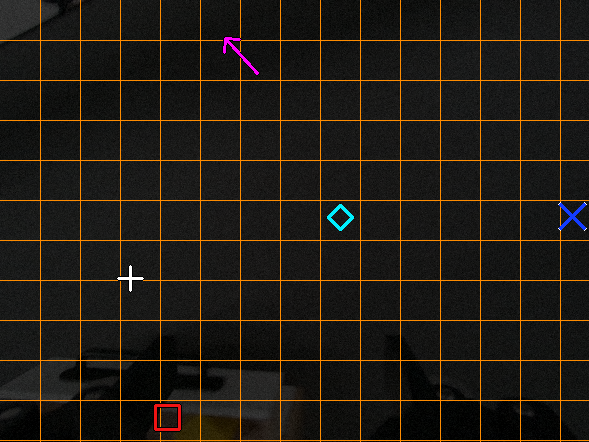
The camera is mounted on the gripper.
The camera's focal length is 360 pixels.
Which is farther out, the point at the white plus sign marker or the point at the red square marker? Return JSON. {"result": "point at the white plus sign marker"}
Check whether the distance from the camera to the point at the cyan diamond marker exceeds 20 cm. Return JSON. {"result": true}
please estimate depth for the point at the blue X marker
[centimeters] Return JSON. {"result_cm": 48.6}
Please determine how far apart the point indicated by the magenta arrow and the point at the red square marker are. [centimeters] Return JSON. {"result_cm": 52.1}
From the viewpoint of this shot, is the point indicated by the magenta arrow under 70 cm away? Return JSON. {"result": true}
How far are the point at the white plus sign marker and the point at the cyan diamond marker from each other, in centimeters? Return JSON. {"result_cm": 34.7}
